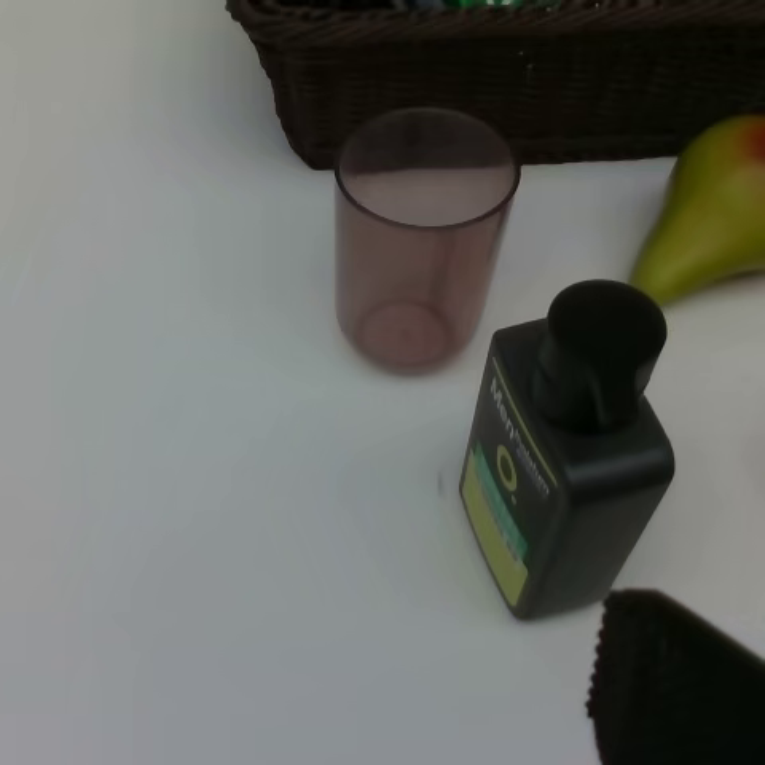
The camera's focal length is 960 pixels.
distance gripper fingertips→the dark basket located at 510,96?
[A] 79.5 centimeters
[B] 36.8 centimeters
B
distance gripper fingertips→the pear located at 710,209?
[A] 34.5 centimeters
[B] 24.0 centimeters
A
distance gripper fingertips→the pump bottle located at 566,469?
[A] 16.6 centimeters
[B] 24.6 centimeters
A
